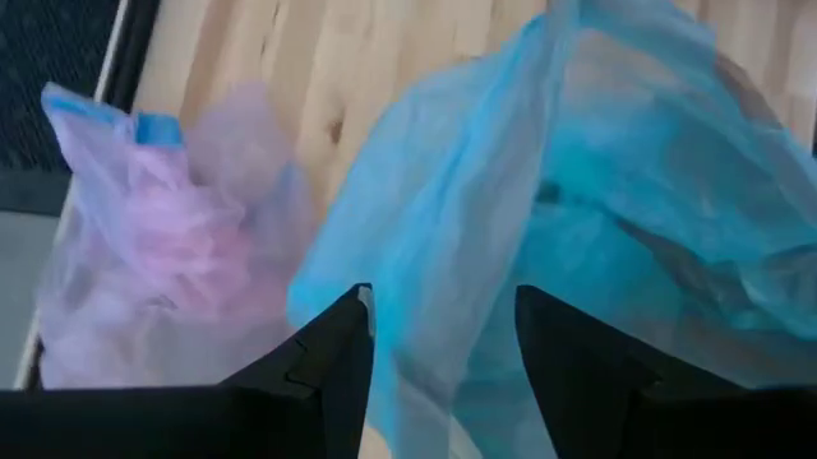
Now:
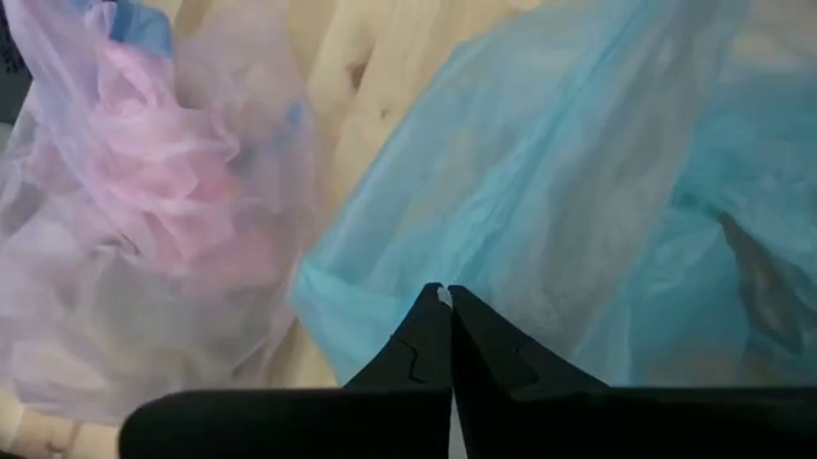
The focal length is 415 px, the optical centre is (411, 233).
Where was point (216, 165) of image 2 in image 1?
[228, 227]
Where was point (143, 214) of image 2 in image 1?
[175, 276]
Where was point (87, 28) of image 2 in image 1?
[118, 138]
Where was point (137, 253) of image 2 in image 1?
[174, 307]
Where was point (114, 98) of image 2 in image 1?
[142, 188]
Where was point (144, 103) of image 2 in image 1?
[166, 188]
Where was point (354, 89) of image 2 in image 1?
[334, 144]
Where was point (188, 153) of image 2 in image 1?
[204, 222]
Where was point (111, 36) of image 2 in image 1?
[136, 141]
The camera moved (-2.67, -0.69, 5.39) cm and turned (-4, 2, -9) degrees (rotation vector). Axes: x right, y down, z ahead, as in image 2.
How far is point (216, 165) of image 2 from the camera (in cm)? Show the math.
Match in image 1: (228, 227)
Lens distortion: small
Without the rotation = (228, 227) rotated by (4, -2, 9) degrees = (215, 167)
Shift in y = 167 - 165 = 2 px, too small to triangulate
Estimated depth: about 25.9 cm
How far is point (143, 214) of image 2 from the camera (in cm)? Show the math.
Match in image 1: (175, 276)
Lens distortion: small
Without the rotation = (175, 276) rotated by (4, -2, 9) degrees = (154, 208)
Shift in x = 154 - 143 = 11 px
Pixels from centre = 154 - 411 = -257 px
Depth = (focal length * move right - pixels from centre * move ahead) / shift = (415 * (-2.67) - (-257) * 5.39) / 11 = (-1108.05 - (-1385.23)) / 11 = 277.18 / 11 = 25.2 cm
